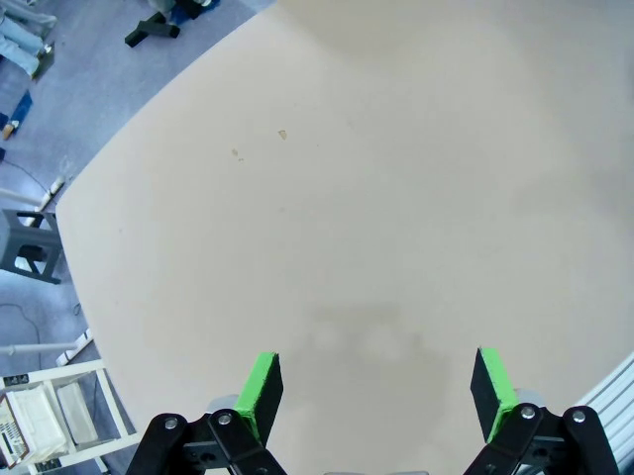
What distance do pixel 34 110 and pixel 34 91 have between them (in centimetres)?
24.1

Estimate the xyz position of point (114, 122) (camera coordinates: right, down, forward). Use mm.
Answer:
(-1094, -654, 1649)

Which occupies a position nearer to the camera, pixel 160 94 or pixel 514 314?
pixel 514 314

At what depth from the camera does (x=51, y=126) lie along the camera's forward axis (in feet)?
6.12

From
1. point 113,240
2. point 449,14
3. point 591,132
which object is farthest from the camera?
point 113,240

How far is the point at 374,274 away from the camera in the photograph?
32.6 centimetres

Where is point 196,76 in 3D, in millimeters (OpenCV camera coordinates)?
(-156, -217, 415)

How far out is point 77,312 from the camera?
1587mm

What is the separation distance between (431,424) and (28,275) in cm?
201.5

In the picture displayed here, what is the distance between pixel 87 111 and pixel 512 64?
2.22 metres

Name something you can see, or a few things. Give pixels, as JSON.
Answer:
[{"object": "grey stool", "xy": [29, 247]}]

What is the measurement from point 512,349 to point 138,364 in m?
0.42

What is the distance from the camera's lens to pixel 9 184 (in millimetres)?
1978

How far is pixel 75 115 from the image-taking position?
1.78 metres

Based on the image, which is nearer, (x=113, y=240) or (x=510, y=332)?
(x=510, y=332)

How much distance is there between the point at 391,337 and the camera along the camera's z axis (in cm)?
31.5

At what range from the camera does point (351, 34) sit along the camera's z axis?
0.36 meters

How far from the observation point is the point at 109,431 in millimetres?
1419
